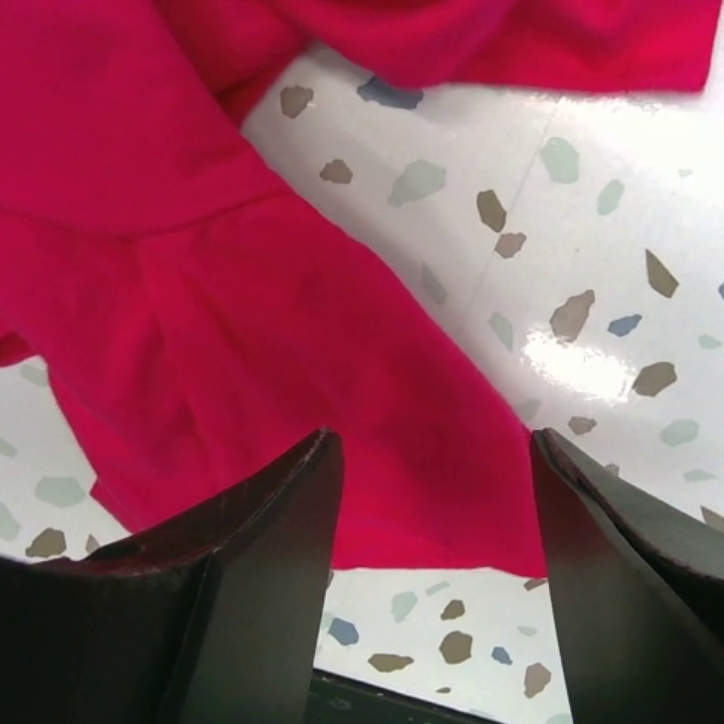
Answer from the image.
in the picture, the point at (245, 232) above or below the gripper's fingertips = above
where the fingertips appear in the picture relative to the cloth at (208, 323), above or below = below
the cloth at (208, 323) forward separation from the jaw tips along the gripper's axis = 0.058 m
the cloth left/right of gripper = left
